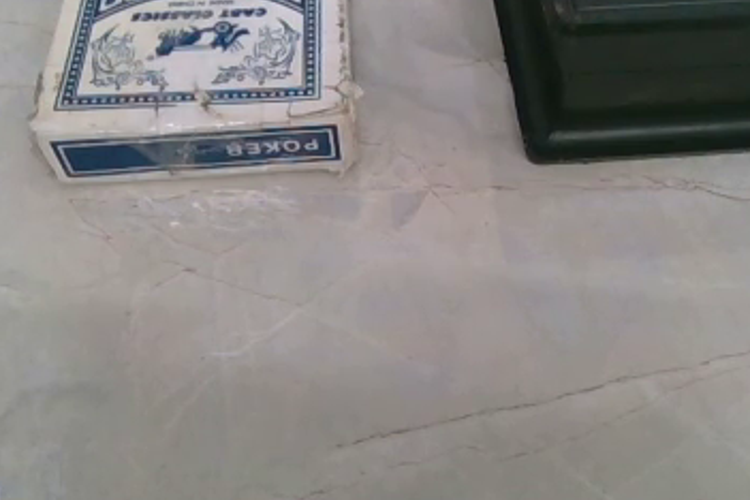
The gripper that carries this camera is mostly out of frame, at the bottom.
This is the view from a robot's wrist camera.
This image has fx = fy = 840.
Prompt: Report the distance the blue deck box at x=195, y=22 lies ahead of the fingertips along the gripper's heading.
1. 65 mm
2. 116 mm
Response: 2

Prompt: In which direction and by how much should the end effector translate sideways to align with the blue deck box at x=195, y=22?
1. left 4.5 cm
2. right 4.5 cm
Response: 1

